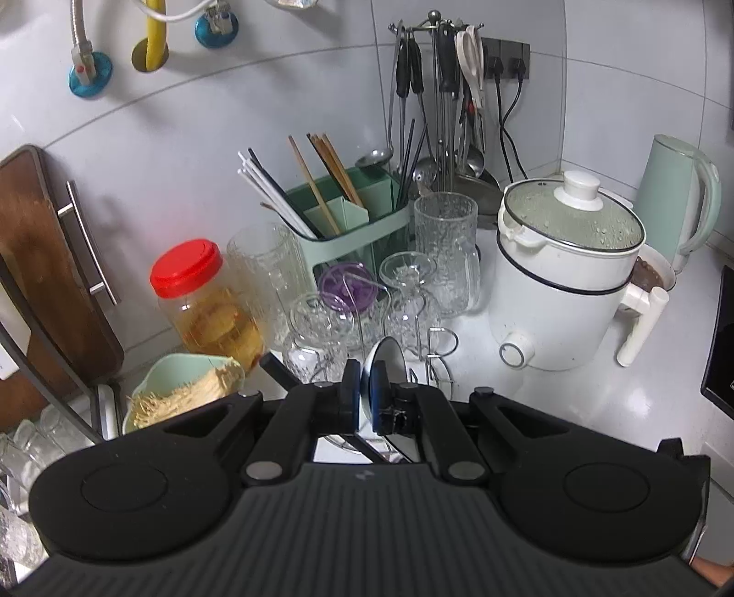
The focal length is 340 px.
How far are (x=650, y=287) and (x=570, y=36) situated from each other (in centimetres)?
71.0

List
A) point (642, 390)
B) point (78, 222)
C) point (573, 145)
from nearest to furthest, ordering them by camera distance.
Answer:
point (78, 222)
point (642, 390)
point (573, 145)

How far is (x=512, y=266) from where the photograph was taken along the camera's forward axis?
340 millimetres

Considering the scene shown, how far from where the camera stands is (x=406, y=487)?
0.184 feet

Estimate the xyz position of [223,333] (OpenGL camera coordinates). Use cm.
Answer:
(-16.9, -5.1, -38.6)

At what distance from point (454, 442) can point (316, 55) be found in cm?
47.2

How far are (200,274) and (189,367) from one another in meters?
0.124

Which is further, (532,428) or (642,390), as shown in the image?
(642,390)

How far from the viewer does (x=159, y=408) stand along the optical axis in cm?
31.9

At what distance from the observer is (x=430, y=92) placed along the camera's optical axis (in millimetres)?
442

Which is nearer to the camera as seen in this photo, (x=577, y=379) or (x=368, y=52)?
(x=577, y=379)

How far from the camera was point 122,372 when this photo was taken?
1.401 feet

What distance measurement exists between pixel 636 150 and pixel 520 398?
768 mm

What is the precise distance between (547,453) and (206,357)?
39.0cm

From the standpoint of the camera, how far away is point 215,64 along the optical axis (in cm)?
32.0

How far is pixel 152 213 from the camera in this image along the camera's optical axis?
14.34 inches

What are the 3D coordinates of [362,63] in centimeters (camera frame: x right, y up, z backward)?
(-0.6, 32.4, -42.1)

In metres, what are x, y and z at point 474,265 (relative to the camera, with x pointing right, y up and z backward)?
(0.125, 0.028, -0.387)

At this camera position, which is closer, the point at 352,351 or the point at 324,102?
the point at 352,351

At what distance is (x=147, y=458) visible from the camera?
0.185ft

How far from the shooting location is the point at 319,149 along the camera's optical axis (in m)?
0.375

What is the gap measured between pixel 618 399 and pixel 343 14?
24.23 inches

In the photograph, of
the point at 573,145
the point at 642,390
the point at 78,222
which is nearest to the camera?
the point at 78,222
